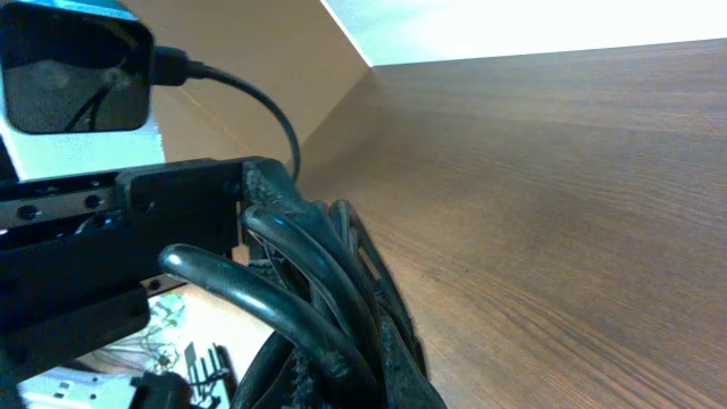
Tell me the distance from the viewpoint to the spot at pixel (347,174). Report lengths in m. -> 0.784
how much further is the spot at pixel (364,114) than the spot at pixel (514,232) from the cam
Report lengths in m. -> 0.467
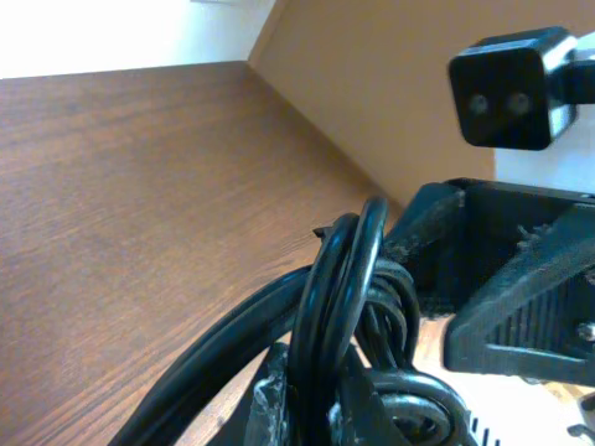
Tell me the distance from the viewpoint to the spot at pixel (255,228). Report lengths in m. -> 0.591
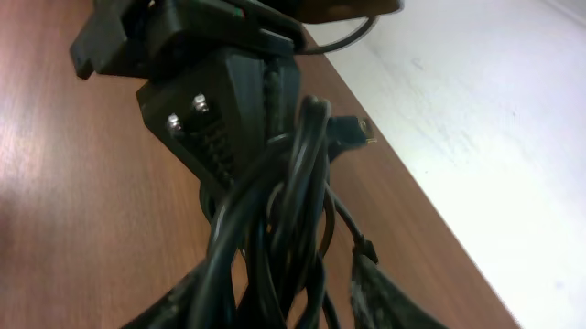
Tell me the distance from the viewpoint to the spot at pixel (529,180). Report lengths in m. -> 0.476
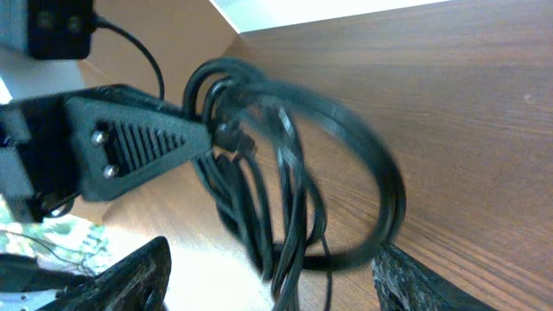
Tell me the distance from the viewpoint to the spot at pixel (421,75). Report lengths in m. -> 0.439
